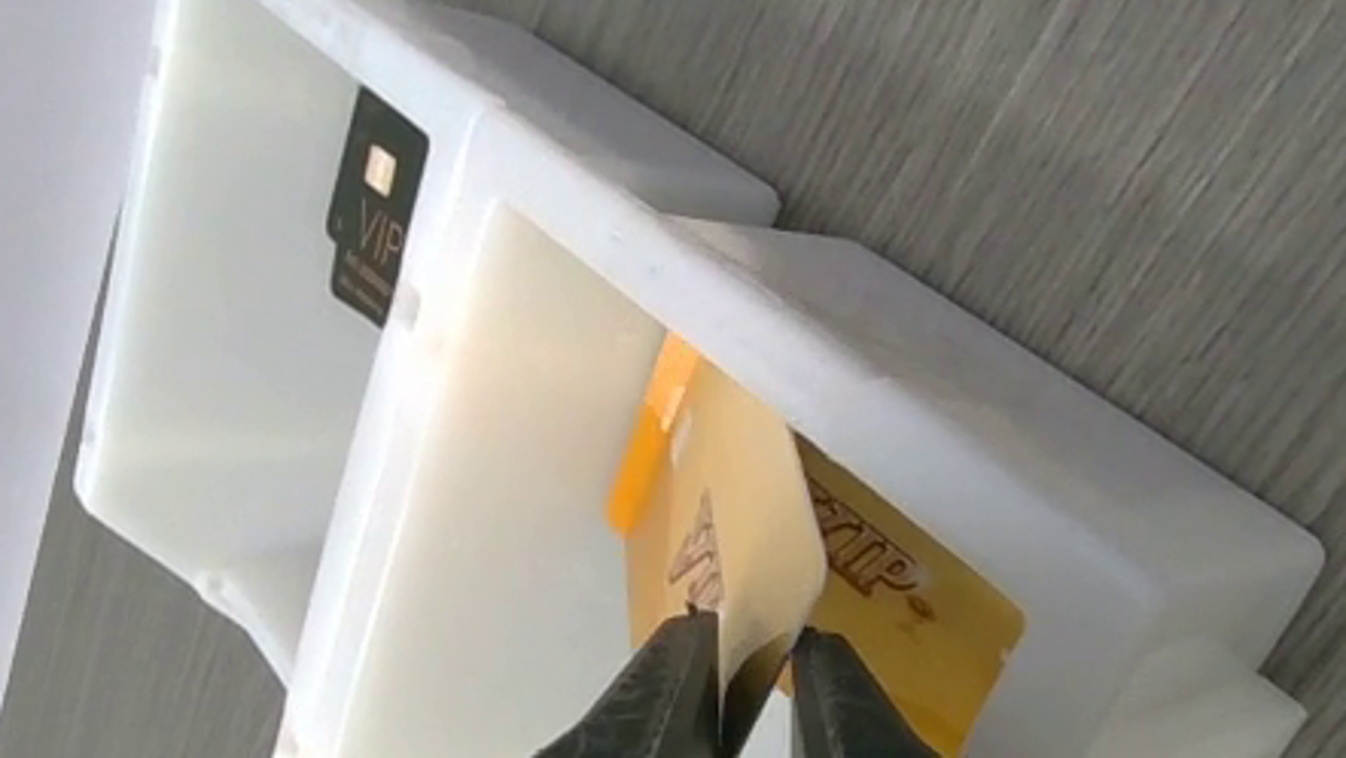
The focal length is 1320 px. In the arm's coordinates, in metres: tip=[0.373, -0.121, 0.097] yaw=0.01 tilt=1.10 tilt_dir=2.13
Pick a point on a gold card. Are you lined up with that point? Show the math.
Gold card: pixel (918, 601)
Going straight down, the gripper lands at: (959, 630)
Error right in the picture ≈ -0.009 m
Error up in the picture ≈ 0.003 m
Picture right, in the arm's axes = (cos(yaw), sin(yaw)) = (cos(0.01), sin(0.01)) = (1.000, 0.010)
Picture up, in the arm's axes = (-sin(yaw), cos(yaw)) = (-0.010, 1.000)
Move = error right × picture right + error up × picture up = -0.009 × (1.000, 0.010) + 0.003 × (-0.010, 1.000) = (-0.009, 0.003) m
Target = tip + move = (0.373, -0.121) + (-0.009, 0.003) = (0.364, -0.118) m
Distance to move = √((-0.009)² + 0.003²) = 0.009 m
Lined up (within 0.02 m)? 0.009 < 0.02, so yes
